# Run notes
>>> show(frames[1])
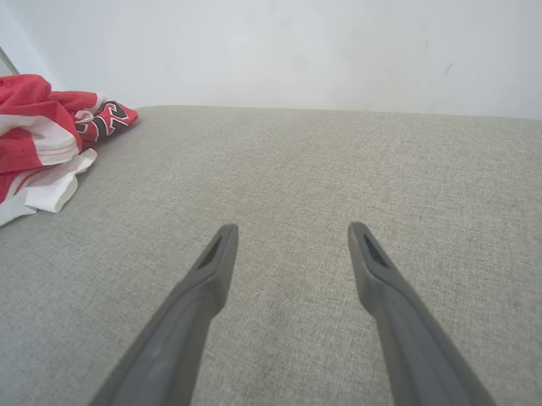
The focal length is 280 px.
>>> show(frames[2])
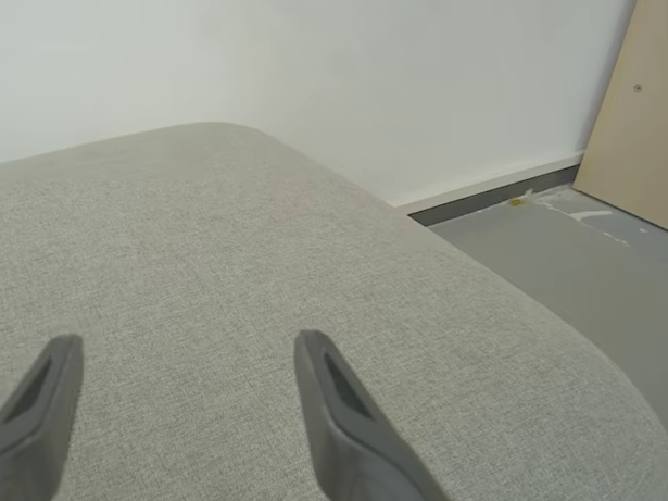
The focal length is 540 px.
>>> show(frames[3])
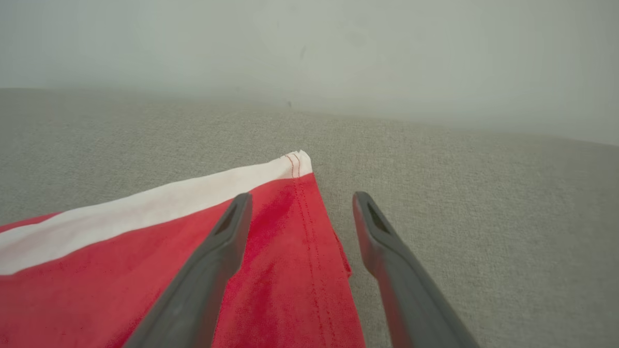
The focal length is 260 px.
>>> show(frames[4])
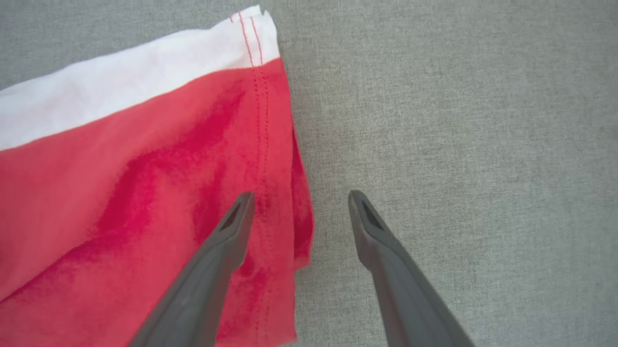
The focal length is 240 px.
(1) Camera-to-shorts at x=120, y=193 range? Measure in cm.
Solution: roughly 13.2 centimeters
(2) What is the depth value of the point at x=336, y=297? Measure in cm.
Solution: roughly 13.6 centimeters
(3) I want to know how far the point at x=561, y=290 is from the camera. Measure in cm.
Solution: roughly 13.2 centimeters
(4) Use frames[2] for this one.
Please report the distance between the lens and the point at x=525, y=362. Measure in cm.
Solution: roughly 29.3 centimeters
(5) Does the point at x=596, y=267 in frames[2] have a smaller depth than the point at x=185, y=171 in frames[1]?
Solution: no
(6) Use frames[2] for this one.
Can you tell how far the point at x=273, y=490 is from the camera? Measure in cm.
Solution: roughly 20.3 centimeters
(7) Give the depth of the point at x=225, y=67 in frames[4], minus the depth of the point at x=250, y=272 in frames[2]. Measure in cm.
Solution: -18.7 centimeters
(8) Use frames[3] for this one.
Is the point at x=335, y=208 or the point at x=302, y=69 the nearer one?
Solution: the point at x=335, y=208
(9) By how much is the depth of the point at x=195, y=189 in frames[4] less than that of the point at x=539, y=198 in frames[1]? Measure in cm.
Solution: 2.4 centimeters
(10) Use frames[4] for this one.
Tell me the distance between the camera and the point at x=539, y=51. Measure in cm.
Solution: roughly 13.4 centimeters
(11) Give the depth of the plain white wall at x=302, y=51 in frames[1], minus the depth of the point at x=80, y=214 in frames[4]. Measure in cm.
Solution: 36.7 centimeters
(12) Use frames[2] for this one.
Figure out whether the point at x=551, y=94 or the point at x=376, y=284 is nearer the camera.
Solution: the point at x=376, y=284
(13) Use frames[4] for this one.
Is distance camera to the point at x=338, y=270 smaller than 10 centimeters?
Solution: no
